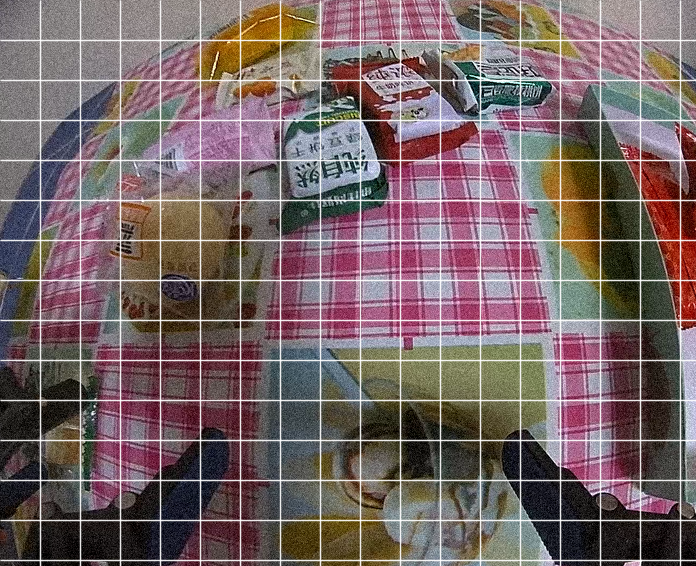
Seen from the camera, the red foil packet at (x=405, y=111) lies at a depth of 14.9 centimeters.
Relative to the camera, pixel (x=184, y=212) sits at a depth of 13.3 centimeters.
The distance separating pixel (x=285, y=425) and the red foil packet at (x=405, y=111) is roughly 15.6 centimeters.
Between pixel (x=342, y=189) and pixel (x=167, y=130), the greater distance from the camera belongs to pixel (x=167, y=130).
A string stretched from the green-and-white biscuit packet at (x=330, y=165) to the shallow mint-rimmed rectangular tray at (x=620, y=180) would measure 15.0 centimeters.
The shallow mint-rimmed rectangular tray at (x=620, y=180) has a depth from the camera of 12.4 centimeters.
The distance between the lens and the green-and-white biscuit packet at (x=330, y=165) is 14.3 centimeters.
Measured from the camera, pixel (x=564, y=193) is 14.5 centimeters away.
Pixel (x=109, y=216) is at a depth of 13.4 centimeters.
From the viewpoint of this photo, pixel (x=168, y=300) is 13.3 centimeters away.
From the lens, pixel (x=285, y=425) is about 12.5 centimeters away.
